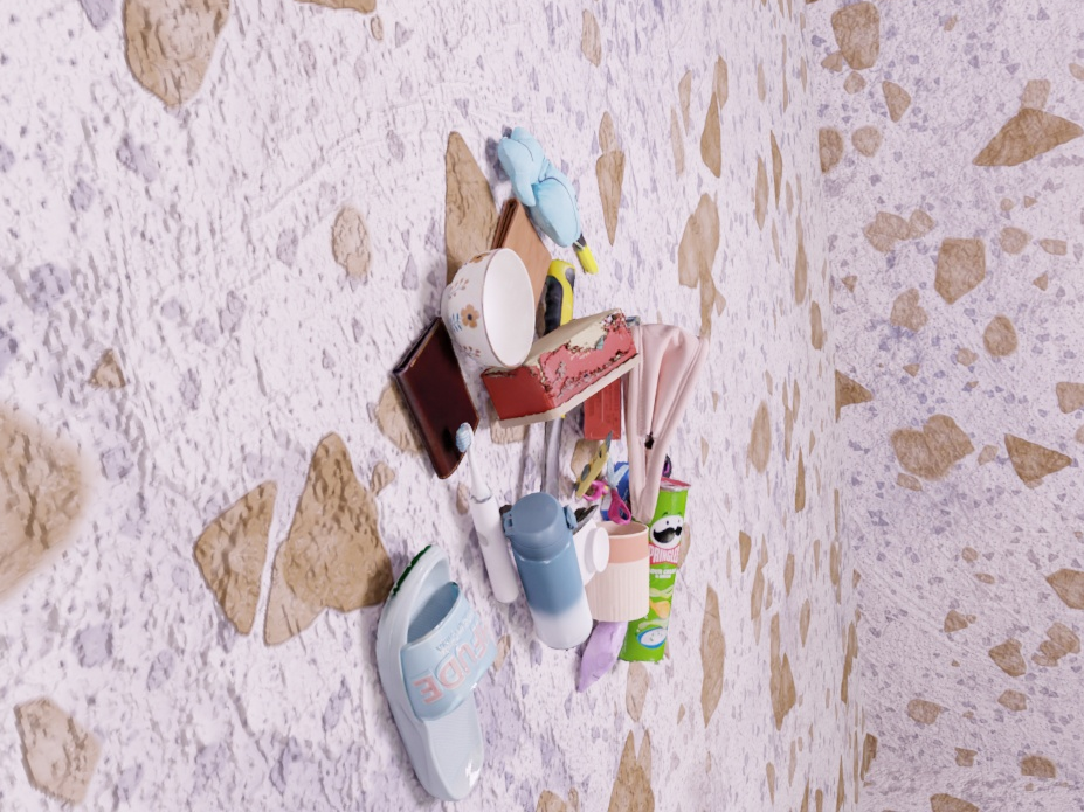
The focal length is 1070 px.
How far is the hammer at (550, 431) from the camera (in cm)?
118.2
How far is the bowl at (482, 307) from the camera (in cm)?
102.0
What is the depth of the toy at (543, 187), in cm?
117.0
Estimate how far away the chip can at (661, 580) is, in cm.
137.9
